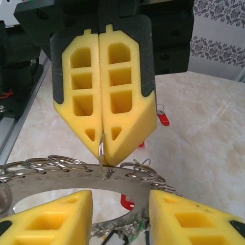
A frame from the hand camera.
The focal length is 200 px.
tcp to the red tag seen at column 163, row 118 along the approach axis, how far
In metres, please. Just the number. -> 0.392
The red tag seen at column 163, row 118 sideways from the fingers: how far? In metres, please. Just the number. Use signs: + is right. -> 0.108
